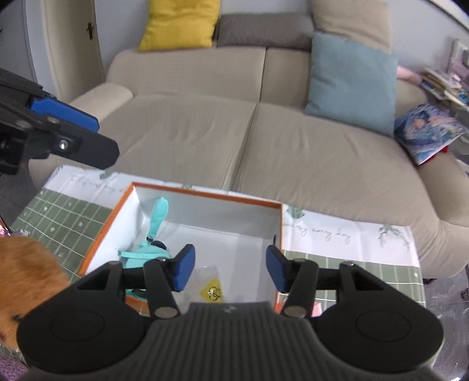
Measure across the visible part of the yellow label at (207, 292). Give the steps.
Real size ≈ 3.9 cm
Opposite edges: (199, 294), (221, 289)
Size in pixels = √((221 - 199)² + (294 - 289)²) = 23 px
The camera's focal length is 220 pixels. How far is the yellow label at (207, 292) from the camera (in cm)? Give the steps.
Depth = focal length · real size / size in pixels = 220 · 3.9 / 23 = 37.3 cm
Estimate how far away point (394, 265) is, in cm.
38.4
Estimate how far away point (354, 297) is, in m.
0.060
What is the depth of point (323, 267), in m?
0.398
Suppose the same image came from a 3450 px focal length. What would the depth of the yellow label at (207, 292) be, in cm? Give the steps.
Depth = focal length · real size / size in pixels = 3450 · 3.9 / 23 = 585.0 cm
